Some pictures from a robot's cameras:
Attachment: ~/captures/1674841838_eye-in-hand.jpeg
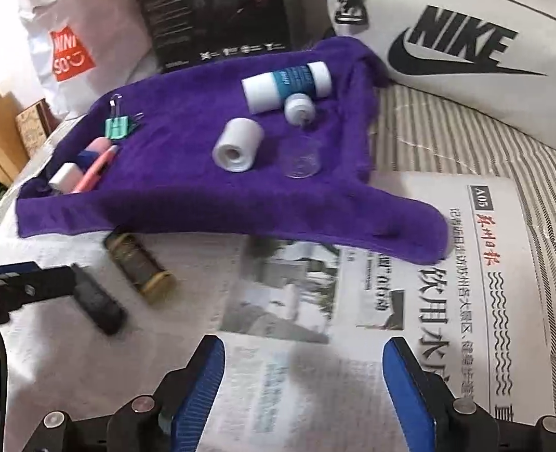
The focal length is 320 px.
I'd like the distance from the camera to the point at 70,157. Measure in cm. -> 31.1
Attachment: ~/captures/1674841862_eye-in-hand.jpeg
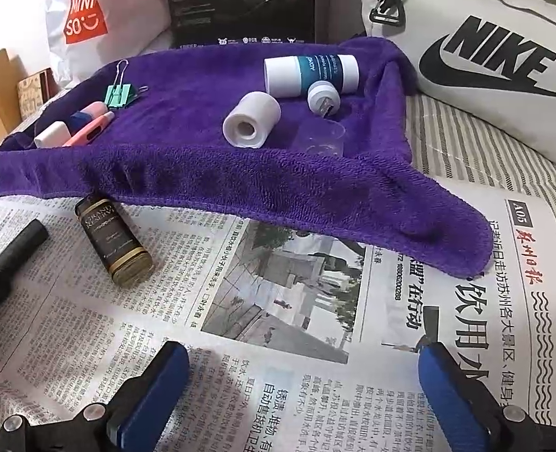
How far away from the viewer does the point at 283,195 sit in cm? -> 14.6
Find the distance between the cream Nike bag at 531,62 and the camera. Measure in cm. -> 16.7
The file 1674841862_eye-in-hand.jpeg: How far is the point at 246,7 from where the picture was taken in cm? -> 34.4
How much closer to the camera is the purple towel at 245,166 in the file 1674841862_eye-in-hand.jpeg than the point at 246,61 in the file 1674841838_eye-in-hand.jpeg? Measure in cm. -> 17.2
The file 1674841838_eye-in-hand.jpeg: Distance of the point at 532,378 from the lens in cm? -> 10.5
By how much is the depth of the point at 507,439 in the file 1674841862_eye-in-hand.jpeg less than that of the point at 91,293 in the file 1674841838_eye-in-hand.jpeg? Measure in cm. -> 13.9
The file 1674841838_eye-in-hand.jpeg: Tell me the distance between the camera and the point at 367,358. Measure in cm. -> 13.6
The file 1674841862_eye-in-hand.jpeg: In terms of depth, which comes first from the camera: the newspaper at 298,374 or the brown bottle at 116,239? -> newspaper
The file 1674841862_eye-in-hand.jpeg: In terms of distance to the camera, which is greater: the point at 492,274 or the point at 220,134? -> point at 220,134
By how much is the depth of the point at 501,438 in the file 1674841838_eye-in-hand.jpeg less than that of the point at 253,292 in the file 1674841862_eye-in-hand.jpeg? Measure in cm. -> 8.6
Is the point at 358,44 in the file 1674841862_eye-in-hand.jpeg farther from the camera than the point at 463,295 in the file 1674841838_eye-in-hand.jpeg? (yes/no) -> Yes.
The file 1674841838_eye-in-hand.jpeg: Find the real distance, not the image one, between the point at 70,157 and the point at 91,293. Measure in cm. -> 21.0
